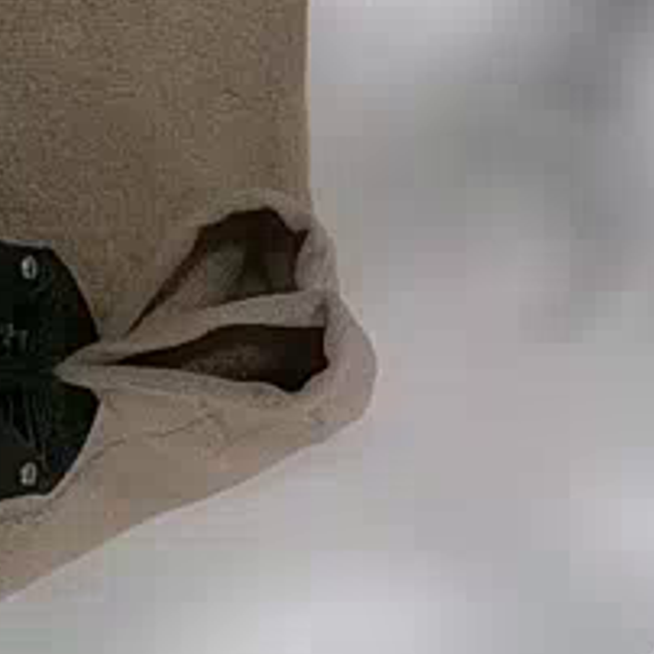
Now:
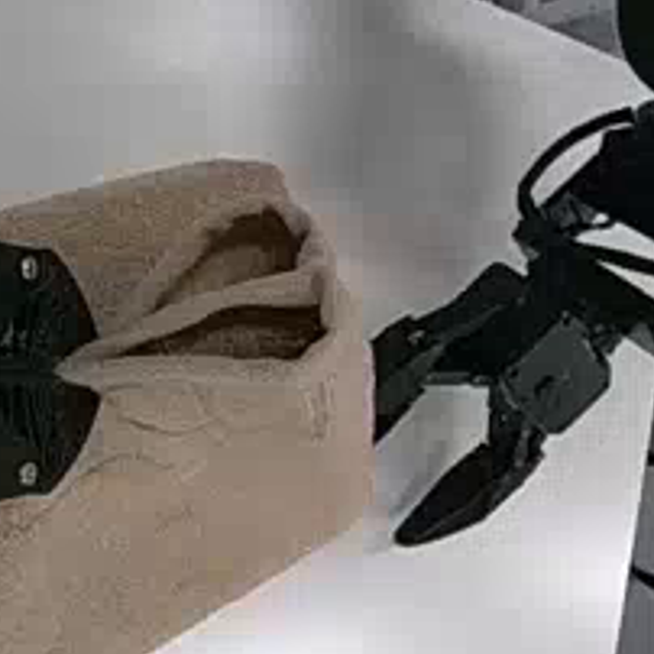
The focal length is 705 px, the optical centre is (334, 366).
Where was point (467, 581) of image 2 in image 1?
[538, 396]
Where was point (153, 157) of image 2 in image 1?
out of view
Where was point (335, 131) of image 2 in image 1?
out of view
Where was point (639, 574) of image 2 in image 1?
out of view
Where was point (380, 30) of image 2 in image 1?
out of view
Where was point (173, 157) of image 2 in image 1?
out of view
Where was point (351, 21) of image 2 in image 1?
out of view
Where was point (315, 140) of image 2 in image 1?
out of view
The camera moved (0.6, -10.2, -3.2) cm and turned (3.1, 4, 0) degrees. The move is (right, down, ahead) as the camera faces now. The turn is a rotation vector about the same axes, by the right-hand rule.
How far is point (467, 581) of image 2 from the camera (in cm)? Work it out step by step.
Same point in image 1: (538, 396)
Lens distortion: small
With the camera's turn undone = (538, 396) rotated by (-3.1, -4, 0) degrees = (486, 433)
Parallax in y = 433 − 581 = -148 px
Pixels from centre = 433 − 366 = 67 px
Depth = (focal length × move down − pixels from centre × move ahead) / parallax = (705 × (-10.2) − 67 × (-3.2)) / (-148) = (-7191 − (-214.4)) / (-148) = -6976.6 / (-148) = 47.1 cm
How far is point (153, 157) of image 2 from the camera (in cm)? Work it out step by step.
Same point in image 1: out of view, so can't triangulate
Depth ≈ 31.1 cm
